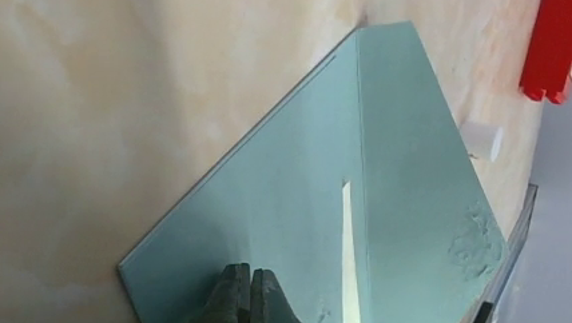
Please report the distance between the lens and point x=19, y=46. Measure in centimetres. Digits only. 8.5
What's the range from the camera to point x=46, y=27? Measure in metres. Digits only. 0.088
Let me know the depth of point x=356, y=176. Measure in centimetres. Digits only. 20.8
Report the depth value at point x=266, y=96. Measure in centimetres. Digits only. 14.9
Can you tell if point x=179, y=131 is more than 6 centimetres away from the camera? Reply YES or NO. YES
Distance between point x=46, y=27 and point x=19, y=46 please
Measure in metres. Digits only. 0.006
